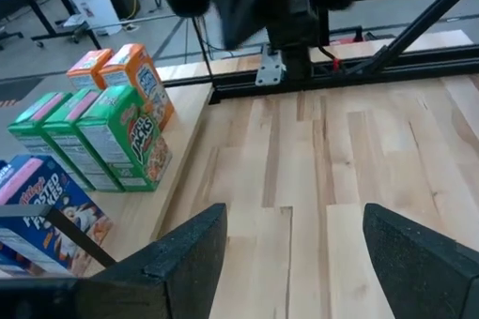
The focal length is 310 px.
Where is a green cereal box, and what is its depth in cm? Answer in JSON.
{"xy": [118, 128], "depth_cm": 34.4}
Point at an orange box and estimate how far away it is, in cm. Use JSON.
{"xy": [129, 69], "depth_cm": 42.8}
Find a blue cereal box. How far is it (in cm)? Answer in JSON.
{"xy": [35, 182], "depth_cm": 28.2}
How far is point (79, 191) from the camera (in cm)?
33.0
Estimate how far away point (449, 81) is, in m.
0.54
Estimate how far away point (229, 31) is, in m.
0.24
